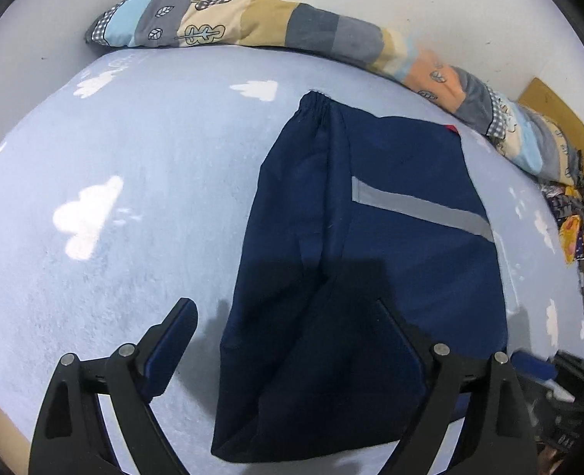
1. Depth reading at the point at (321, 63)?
~433 millimeters
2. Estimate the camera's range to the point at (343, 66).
~450 millimeters
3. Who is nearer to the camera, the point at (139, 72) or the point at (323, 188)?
the point at (323, 188)
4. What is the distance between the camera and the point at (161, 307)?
~146 millimeters
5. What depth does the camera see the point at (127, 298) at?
~143 millimeters
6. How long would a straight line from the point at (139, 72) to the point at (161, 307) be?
~485 millimeters
